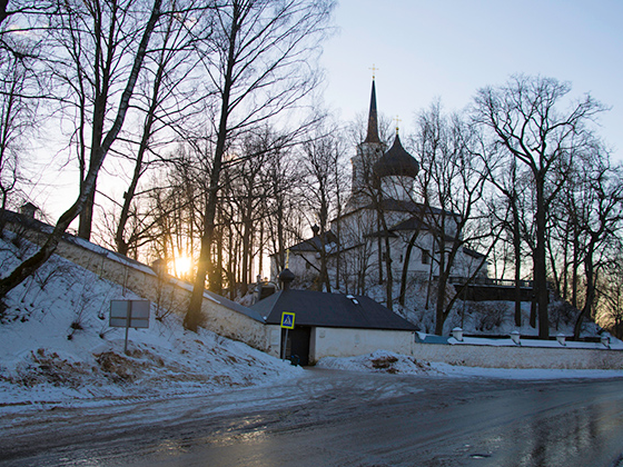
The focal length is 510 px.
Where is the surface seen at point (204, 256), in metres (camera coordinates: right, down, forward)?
(-3.18, 0.68, 14.98)

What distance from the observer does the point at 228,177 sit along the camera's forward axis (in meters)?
15.5

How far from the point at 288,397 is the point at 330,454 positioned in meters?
5.11

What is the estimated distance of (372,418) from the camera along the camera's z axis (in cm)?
897

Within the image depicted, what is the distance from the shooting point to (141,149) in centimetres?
1293

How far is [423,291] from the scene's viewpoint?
45.9m

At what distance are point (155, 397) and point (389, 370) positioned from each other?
13.8 meters

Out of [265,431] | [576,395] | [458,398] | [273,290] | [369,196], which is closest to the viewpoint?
[265,431]

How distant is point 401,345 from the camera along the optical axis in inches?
1018

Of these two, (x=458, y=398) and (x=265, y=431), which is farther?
(x=458, y=398)

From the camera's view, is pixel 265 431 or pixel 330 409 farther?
pixel 330 409

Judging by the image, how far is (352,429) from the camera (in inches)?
304

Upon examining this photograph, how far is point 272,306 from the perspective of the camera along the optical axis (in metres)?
24.6

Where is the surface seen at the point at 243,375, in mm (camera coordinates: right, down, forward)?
(-1777, 3684, 13125)

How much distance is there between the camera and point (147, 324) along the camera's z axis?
35.7 ft

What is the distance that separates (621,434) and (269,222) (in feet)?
103

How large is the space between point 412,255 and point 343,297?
23.5 metres

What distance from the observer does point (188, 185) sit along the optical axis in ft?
42.0

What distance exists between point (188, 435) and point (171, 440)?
40cm

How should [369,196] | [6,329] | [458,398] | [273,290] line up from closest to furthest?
[6,329]
[458,398]
[273,290]
[369,196]

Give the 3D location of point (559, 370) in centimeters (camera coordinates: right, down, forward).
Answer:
(1393, 773, 2836)

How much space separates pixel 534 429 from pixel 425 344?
58.9ft

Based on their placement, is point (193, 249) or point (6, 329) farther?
point (193, 249)
